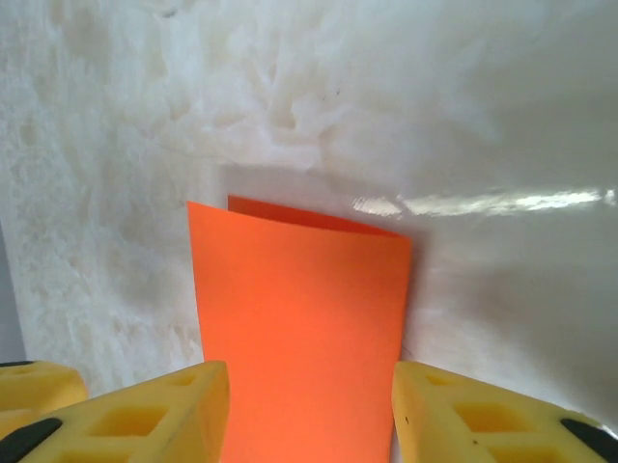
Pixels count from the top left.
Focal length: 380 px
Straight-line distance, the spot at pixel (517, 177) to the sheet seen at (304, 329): 8.3 centimetres.
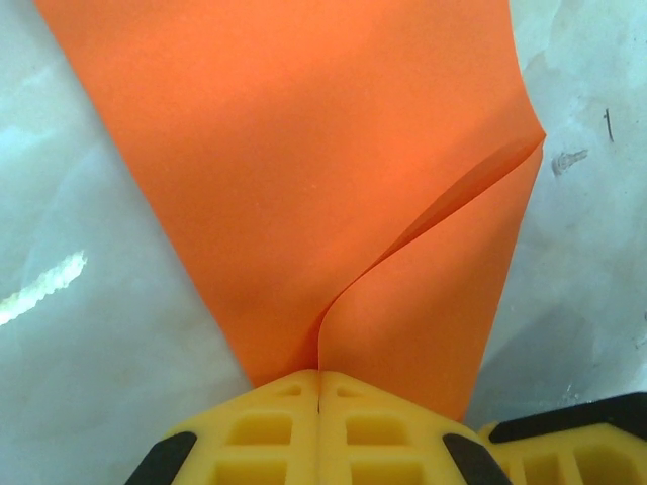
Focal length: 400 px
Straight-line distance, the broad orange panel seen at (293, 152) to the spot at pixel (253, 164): 0.9 centimetres.
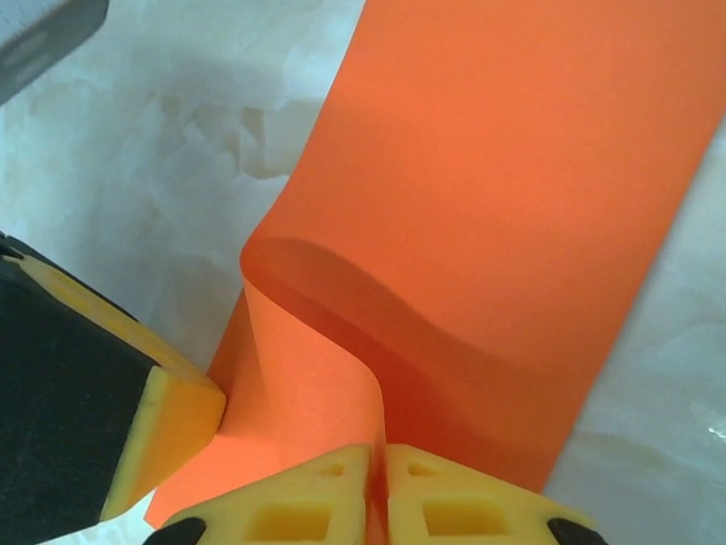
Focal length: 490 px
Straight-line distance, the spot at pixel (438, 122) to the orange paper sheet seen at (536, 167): 2.8 centimetres.
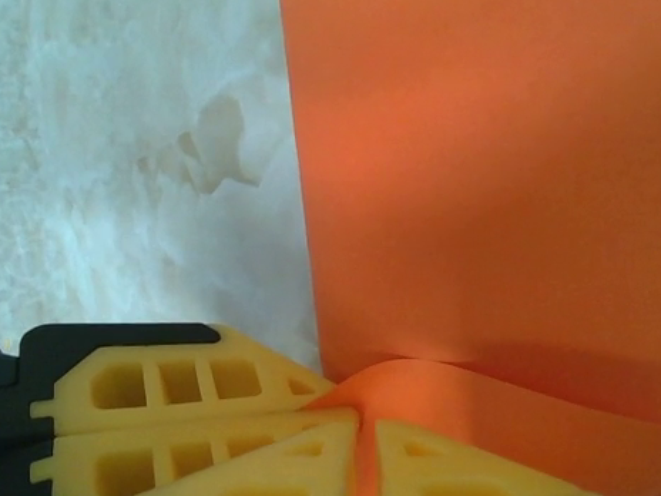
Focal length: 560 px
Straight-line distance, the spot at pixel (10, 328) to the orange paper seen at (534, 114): 44.8 centimetres.
